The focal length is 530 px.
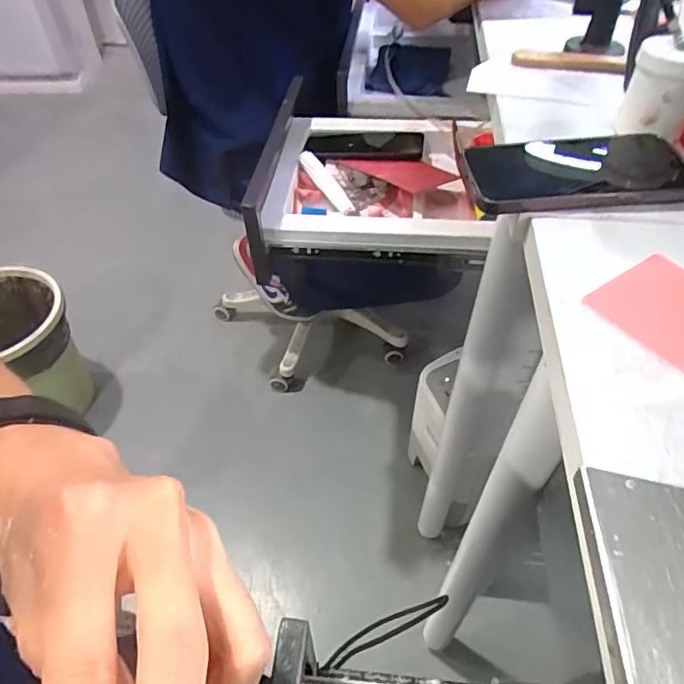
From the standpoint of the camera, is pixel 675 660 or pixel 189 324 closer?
pixel 675 660

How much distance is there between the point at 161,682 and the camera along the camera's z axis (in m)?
0.134

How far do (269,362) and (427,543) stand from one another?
1.875 ft

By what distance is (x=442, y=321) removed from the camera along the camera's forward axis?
1374mm

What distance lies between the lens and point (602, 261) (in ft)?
1.120

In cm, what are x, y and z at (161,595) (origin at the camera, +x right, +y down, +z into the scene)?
(-4.9, 6.9, 14.3)

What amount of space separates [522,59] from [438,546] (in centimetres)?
86.3

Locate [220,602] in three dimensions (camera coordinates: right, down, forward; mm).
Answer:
(-38, 82, 165)

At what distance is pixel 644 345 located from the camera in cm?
29.7

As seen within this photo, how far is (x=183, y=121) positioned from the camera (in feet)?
3.060

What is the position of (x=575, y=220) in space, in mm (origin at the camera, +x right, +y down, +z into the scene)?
(166, -86, 372)

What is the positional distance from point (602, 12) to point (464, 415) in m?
0.501

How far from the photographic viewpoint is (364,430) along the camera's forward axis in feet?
4.056

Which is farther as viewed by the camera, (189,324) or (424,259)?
(189,324)

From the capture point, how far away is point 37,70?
2227 mm

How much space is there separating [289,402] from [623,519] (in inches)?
44.16

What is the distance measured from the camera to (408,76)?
0.895 m

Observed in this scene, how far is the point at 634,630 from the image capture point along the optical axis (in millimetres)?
198

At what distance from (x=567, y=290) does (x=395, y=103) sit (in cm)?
59.5

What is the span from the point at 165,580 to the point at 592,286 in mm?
291

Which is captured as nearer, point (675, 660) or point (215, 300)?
point (675, 660)

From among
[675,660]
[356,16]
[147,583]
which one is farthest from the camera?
[356,16]

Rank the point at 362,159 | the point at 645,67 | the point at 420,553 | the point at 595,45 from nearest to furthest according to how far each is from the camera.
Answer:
the point at 645,67
the point at 595,45
the point at 362,159
the point at 420,553
